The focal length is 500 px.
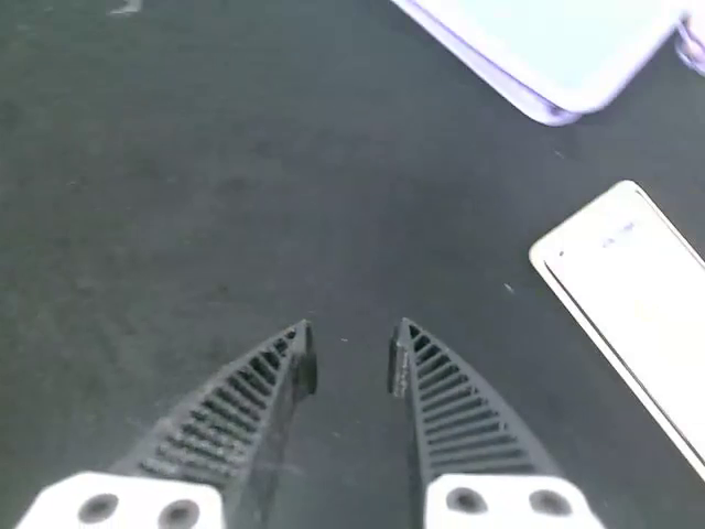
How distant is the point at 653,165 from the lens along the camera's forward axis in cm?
28.1

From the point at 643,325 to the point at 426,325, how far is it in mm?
113

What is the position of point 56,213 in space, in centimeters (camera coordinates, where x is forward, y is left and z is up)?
(25.0, 15.3, 2.6)

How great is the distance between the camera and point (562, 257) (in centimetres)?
26.3

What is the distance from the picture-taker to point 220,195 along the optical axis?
258 mm

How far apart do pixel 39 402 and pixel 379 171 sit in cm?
19.9

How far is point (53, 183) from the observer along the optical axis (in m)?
0.253

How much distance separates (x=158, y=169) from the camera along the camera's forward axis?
0.848 ft

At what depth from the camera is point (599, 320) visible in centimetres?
25.6

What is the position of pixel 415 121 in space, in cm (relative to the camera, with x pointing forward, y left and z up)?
(27.6, -3.0, 8.0)

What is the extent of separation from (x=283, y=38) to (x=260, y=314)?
15.8 cm

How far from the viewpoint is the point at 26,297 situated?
0.240m

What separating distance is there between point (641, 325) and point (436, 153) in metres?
0.139

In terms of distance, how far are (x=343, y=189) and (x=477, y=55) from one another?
0.385 feet

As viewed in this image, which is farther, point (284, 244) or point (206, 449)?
point (284, 244)

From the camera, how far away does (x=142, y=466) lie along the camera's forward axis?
0.275 feet

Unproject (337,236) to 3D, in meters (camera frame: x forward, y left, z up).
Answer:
(0.257, 0.013, 0.015)

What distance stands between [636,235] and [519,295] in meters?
0.075

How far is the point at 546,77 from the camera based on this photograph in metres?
0.294

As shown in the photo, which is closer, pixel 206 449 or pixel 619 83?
pixel 206 449
